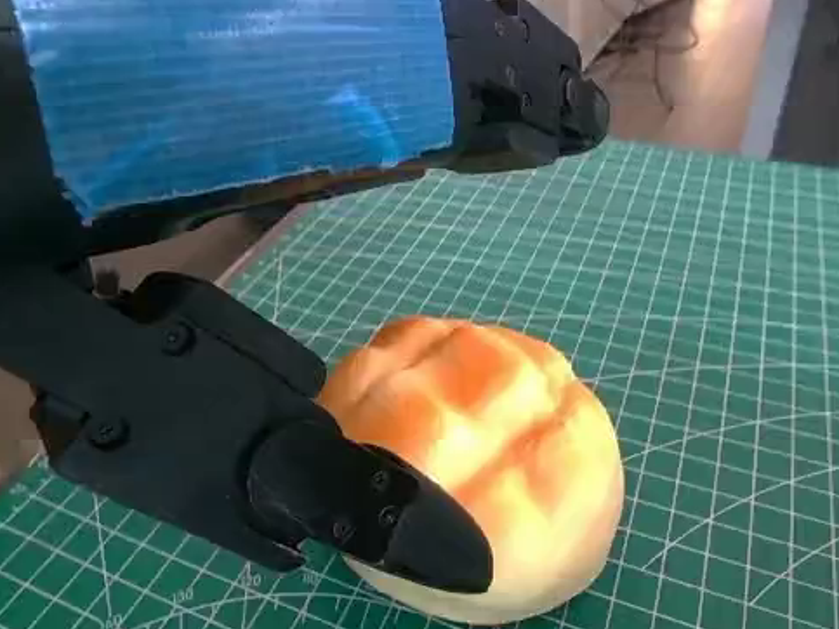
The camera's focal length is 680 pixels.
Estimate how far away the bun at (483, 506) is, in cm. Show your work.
True span ~ 6.8 cm
Opposite edges: (453, 319), (502, 625)
Apparent span = sqrt((502 - 453)**2 + (625 - 319)**2) = 310 px
Distance = focal length * true span / apparent span = 680 * 6.8 / 310 = 14.9 cm
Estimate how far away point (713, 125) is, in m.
1.946
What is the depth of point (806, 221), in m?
0.276
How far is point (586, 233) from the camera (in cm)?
27.7
